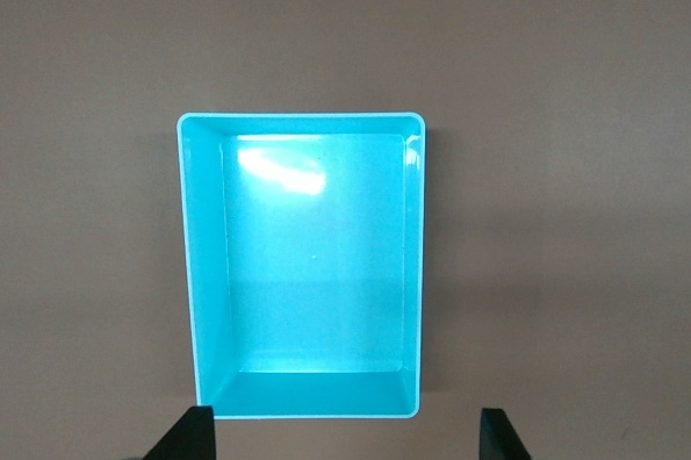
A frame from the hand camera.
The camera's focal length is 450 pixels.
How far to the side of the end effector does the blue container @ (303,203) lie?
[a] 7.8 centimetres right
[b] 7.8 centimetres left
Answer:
b
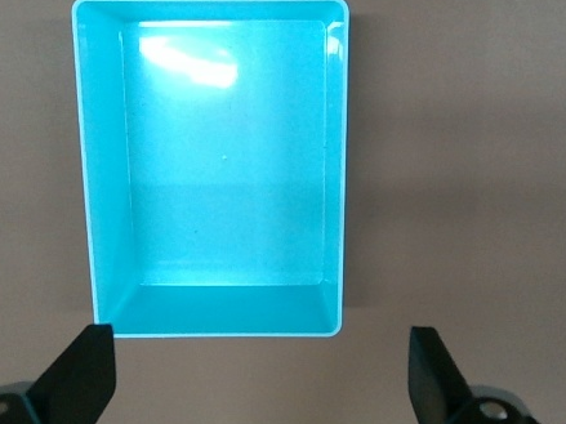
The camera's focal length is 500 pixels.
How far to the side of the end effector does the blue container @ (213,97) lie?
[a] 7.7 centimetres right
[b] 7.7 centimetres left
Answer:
b
